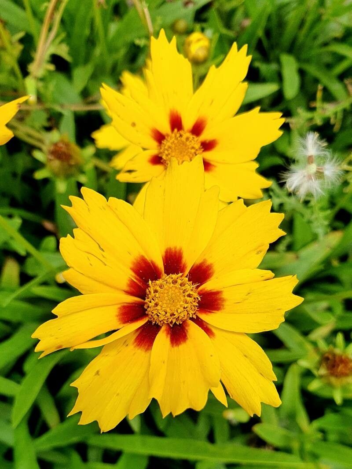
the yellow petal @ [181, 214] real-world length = 2 cm
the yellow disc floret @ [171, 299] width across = 1 cm
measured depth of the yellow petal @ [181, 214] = 13 cm
